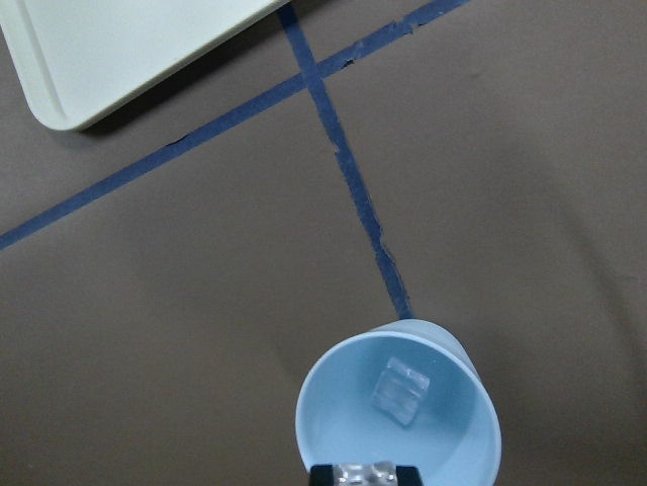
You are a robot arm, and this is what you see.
Is the camera closer to the surface at (154, 52) than to the held cube near (366, 472)? Format: JSON

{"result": false}

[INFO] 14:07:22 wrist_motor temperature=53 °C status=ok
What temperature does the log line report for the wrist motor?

The log reports a wrist motor temperature of 53 °C.

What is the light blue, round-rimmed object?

It is a cup.

What's the depth to the surface at (206, 404)? I need it in millimetres. Format: JSON

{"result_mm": 292}

How far into the scene is the surface at (403, 90), counting from the camera? I need it in millimetres. Format: JSON

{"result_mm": 252}

Quick one: depth of the surface at (568, 292)? I need it in millimetres. Format: JSON

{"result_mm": 232}

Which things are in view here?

A light blue cup, clear block-like pieces, a white tray, strips of blue tape, a brown surface and the dark tips of a gripper.

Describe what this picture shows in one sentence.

A gripper holding a small clear piece is over a light blue cup with clear block-like pieces inside, on a brown surface marked with blue tape near a white tray.

